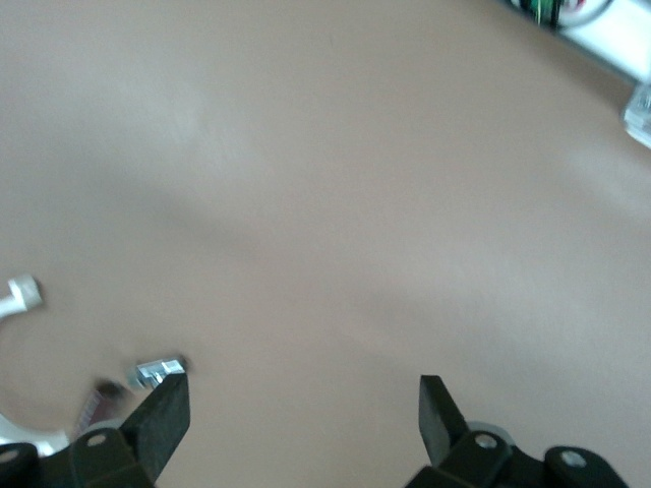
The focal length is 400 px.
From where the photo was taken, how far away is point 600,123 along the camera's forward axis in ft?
1.34

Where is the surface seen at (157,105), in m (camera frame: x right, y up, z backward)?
(-0.177, 0.148, -0.404)

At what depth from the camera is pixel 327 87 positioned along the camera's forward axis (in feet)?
1.33

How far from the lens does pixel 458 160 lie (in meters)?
0.41

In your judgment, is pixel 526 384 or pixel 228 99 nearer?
pixel 228 99

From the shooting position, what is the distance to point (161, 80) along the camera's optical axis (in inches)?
15.84

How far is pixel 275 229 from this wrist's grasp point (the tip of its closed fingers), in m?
0.27

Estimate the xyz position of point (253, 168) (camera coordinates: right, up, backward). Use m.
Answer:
(-0.078, 0.083, -0.410)

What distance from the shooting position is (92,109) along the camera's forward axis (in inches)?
15.91

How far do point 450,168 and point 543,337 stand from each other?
0.690ft

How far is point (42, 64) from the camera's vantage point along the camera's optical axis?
15.76 inches

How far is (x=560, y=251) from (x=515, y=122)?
146 millimetres

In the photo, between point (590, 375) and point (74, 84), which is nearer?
point (74, 84)

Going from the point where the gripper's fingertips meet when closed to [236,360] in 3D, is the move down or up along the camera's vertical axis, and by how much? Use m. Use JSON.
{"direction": "down", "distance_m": 0.059}

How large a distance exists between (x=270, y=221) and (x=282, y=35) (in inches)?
7.49

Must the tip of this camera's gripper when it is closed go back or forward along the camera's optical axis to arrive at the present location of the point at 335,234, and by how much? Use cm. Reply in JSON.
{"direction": "forward", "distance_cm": 25.2}

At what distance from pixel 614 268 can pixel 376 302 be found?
259 millimetres

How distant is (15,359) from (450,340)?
472 millimetres

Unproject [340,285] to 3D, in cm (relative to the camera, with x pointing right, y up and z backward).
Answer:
(1.2, -3.9, -42.1)

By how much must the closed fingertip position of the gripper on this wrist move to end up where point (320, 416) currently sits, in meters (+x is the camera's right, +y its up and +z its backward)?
(0.002, -0.123, -0.268)

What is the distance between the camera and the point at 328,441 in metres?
0.43

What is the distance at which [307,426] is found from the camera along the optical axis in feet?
1.42

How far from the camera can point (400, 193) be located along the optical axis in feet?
1.35

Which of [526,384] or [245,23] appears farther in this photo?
[526,384]

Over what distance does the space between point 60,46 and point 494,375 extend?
57.3cm
